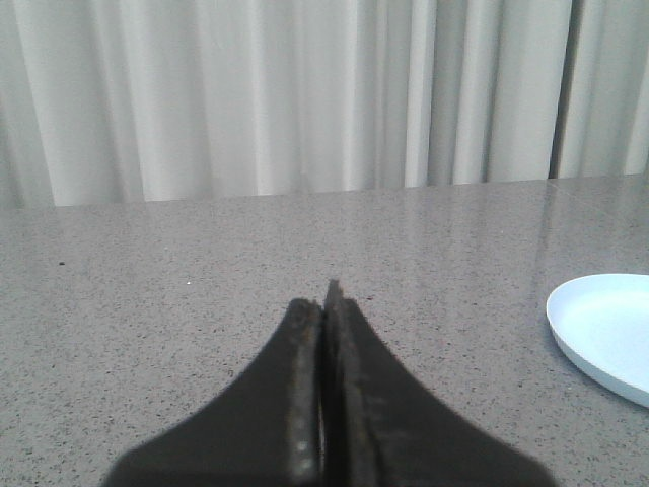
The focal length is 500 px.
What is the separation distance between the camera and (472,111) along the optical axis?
0.78 meters

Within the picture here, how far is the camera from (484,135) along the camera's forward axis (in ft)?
2.66

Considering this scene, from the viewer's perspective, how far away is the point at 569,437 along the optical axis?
31.6cm

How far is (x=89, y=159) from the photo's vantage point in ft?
2.48

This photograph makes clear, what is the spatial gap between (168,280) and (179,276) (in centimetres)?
1.2

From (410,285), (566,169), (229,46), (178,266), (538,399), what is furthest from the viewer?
(566,169)

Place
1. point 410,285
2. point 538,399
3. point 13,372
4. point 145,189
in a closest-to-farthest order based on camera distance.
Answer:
1. point 538,399
2. point 13,372
3. point 410,285
4. point 145,189

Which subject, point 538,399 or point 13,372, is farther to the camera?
point 13,372

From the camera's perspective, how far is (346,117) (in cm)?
75.6

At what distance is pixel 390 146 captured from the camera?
31.45 inches

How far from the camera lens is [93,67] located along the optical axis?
2.370 ft

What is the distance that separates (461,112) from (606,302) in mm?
415

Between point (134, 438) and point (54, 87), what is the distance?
1.848 feet

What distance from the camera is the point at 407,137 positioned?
2.585 feet

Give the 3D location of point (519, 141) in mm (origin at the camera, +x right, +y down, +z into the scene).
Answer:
(318, -130, 818)

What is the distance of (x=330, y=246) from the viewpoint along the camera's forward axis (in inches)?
23.55

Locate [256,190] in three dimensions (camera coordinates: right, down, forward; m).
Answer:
(-0.110, -0.049, 0.790)

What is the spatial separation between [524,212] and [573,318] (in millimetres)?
282

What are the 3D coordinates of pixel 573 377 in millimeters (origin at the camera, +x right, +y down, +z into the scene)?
(181, 115, 366)

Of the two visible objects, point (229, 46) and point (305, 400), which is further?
point (229, 46)

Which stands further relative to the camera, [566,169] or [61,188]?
[566,169]

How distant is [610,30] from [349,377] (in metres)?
0.87

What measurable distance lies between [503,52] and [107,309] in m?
0.67
